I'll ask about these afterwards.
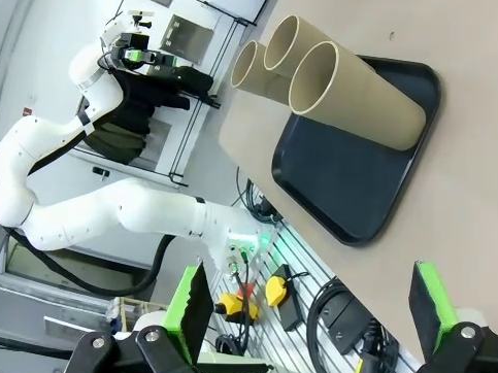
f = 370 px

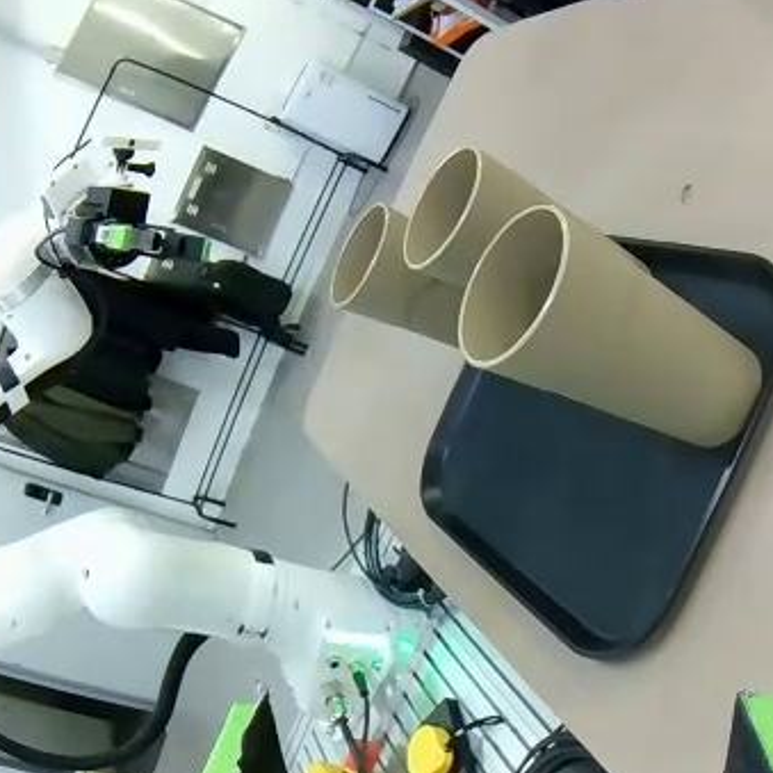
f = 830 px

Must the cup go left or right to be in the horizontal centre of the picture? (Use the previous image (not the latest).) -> left
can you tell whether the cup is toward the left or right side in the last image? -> right
